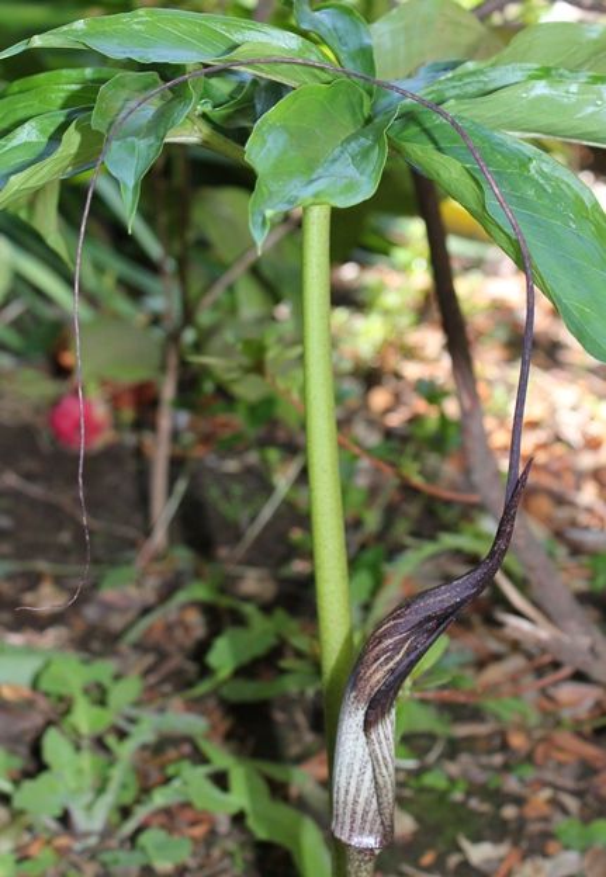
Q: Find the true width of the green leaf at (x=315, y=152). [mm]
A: approximately 50 millimeters
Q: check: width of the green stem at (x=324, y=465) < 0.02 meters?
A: yes
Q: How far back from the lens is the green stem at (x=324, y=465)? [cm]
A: approximately 69.9 centimeters
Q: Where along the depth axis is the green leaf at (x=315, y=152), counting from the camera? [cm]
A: approximately 61.4 centimeters
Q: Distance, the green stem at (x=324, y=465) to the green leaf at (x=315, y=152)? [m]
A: approximately 0.134 meters
